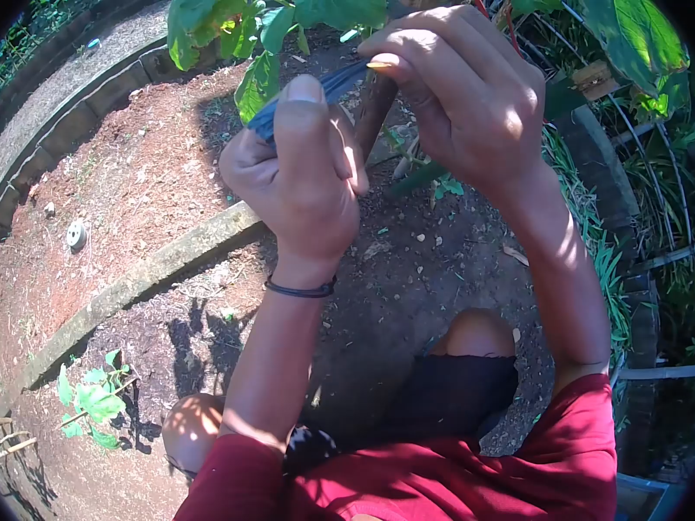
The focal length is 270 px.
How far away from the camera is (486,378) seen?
0.299 metres

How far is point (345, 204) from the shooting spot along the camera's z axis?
0.124 meters

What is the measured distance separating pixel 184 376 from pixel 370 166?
2.599 ft

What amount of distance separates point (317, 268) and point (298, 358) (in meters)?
0.099

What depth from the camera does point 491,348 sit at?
0.307 metres

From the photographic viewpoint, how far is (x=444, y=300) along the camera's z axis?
794 millimetres

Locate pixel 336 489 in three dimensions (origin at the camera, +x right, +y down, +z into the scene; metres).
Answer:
(-0.011, 0.256, 0.217)

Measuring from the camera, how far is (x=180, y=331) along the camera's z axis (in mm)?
598

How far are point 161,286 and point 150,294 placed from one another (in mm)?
42

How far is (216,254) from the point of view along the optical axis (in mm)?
658

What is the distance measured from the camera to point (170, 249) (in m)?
0.571

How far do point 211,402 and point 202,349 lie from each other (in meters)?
0.392

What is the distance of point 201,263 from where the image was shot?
641 mm

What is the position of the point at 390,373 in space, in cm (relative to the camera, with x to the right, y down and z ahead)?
(12.5, 32.9, 72.4)

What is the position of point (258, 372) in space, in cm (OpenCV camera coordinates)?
(-7.7, 9.7, 20.7)

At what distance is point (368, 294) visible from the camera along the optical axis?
750 mm
